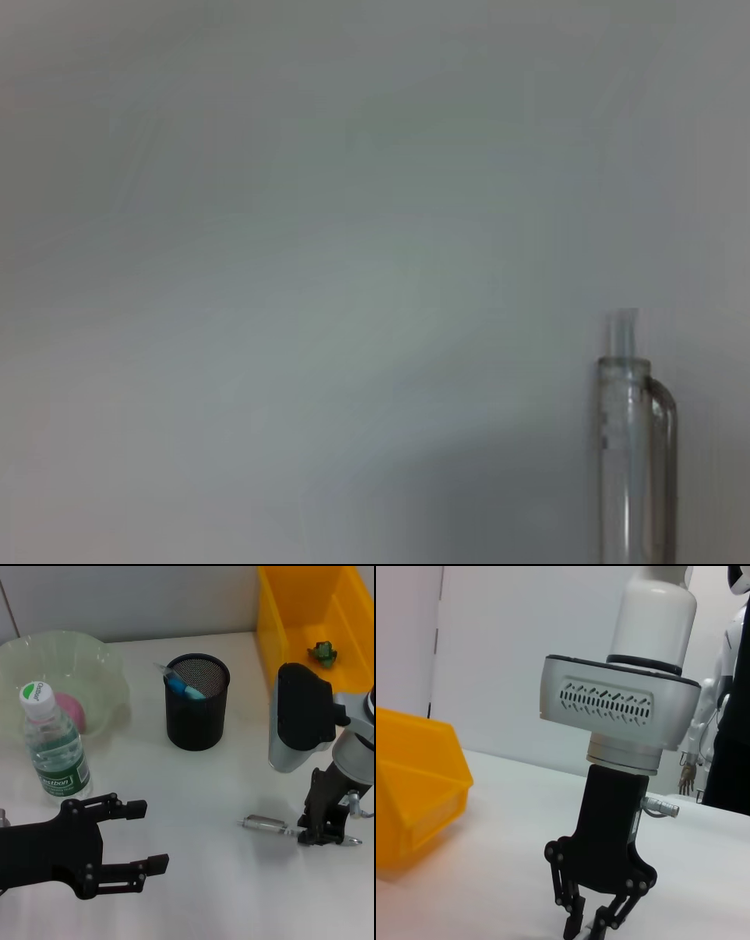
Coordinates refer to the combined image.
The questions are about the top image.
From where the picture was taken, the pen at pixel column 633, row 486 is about 18 cm away.
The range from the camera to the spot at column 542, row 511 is 18 cm.
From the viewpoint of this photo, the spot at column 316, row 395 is 19 cm away.
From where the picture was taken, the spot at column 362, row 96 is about 21 cm away.
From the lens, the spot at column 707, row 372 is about 19 cm away.
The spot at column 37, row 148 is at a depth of 21 cm.
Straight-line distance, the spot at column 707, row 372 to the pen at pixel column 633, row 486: 3 cm.
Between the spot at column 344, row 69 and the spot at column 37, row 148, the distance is 7 cm.
